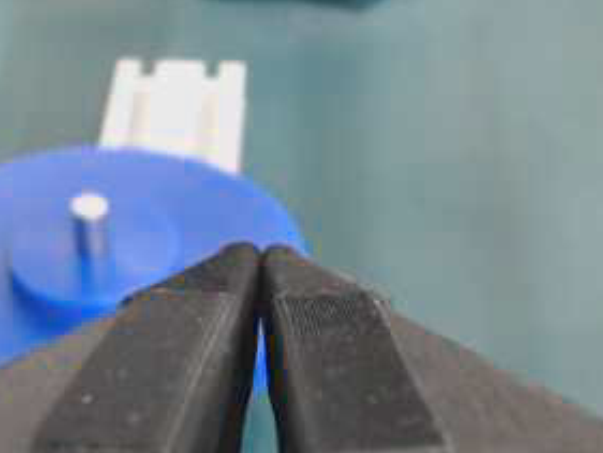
Query: the depth at point (337, 207)? Answer in centimetres.
Result: 62.1 cm
Query: depth of point (333, 391)
Answer in centimetres.
Result: 10.8 cm
Query: I'm trying to figure out how much farther back point (481, 134) is than point (316, 430). Any idea? Answer in centimetres.
Result: 57.6 cm
Query: Determine whether point (164, 357) is positioned farther from the camera than point (526, 335).
Result: No
Query: Would you say point (149, 250) sits under 25 cm away from the camera?
Result: No
